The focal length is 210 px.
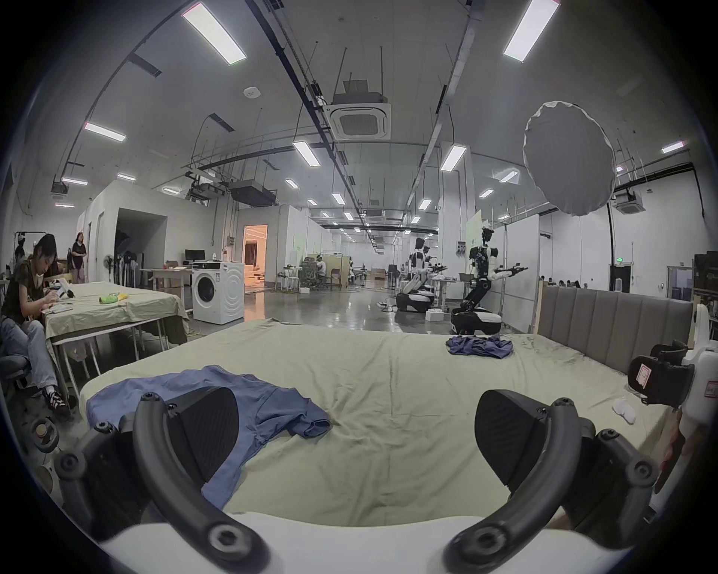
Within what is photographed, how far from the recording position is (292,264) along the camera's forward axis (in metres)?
7.588

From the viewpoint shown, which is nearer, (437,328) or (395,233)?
(437,328)

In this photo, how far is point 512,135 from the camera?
4182 millimetres

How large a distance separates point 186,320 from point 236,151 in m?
7.388

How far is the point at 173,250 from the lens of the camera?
16.709 feet

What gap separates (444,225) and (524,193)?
190.83 inches

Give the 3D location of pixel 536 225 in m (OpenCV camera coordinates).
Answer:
(2.505, -0.884, 2.242)

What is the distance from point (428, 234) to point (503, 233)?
4673 millimetres

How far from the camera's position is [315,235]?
8.166 meters

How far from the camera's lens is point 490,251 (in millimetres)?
2427

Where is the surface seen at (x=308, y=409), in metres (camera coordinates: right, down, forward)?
(-0.119, 0.287, 0.438)

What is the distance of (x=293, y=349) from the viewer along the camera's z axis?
2.859 ft

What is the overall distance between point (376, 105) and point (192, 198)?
23.810 feet

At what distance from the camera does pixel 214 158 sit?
5.802m

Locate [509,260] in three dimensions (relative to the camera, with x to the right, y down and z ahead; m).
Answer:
(2.598, -0.477, 3.065)

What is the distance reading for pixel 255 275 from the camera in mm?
7595

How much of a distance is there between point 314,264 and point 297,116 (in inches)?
191.25

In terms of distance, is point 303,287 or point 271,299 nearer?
point 271,299

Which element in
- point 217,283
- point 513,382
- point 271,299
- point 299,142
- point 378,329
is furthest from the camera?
point 271,299

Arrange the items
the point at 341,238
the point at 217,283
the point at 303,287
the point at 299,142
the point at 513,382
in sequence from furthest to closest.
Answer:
the point at 341,238
the point at 303,287
the point at 299,142
the point at 217,283
the point at 513,382

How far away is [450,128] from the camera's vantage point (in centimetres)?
485.1

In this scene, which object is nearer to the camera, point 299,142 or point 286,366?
point 286,366

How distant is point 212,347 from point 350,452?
749mm
